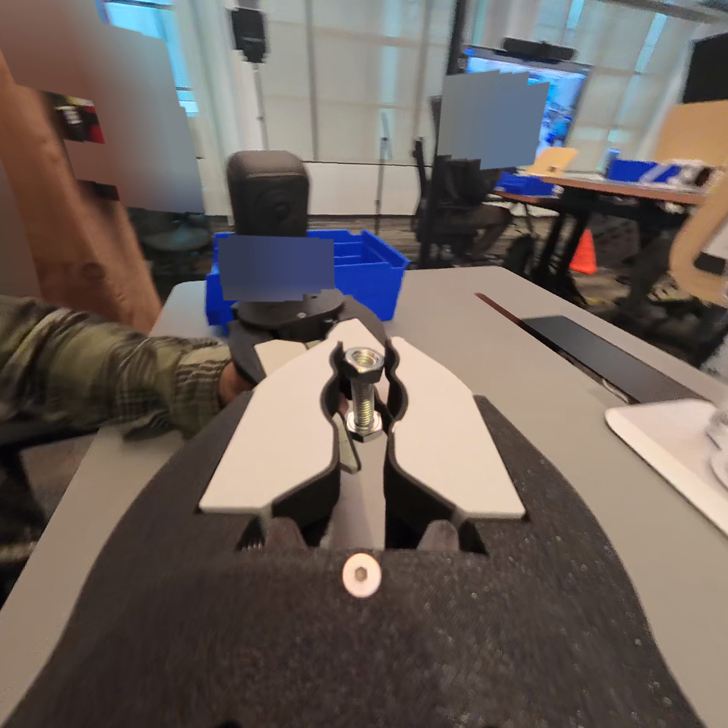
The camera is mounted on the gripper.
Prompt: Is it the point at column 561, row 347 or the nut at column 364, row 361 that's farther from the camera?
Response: point at column 561, row 347

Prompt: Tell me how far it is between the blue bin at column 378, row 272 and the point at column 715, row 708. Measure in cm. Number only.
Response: 46.1

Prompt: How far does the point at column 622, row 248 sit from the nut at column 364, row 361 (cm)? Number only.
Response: 306.8

